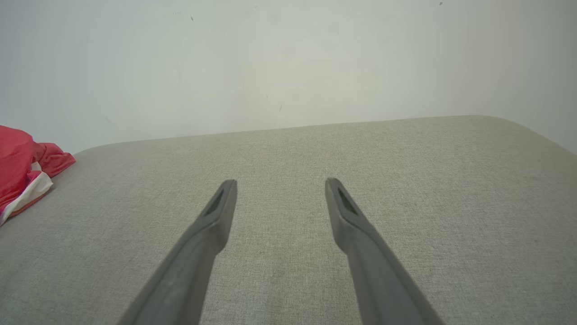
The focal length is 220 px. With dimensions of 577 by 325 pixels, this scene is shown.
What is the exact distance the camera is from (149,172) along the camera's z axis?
0.367 meters

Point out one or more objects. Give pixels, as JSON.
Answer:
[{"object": "garment", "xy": [22, 176]}]

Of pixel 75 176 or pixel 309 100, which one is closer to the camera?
pixel 75 176

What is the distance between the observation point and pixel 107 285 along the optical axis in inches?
8.49

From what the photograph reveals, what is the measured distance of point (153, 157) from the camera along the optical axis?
0.419m

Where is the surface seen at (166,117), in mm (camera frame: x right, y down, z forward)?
(-385, -197, 686)

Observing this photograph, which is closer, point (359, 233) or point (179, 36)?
point (359, 233)

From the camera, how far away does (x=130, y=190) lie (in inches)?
13.04

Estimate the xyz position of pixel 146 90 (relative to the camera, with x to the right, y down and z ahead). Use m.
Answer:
(-0.429, -0.267, 0.650)

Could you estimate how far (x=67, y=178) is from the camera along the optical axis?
1.348 feet

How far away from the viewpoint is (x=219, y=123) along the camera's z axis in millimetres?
672

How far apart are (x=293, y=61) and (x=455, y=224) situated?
50.8 cm

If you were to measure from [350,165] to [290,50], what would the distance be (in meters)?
0.392

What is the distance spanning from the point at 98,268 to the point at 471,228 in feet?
1.267

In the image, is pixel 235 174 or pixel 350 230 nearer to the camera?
pixel 350 230

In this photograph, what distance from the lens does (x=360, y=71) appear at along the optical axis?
1.786ft

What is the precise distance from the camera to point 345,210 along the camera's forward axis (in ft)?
0.289

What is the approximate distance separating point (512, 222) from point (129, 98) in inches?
35.52
